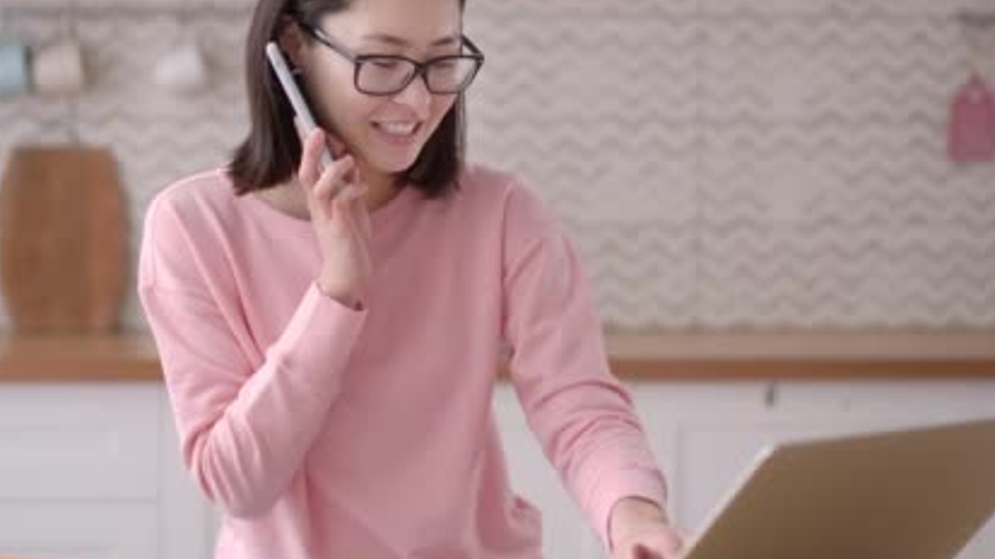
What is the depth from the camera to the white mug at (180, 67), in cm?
343.2
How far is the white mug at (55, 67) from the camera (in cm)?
342.0
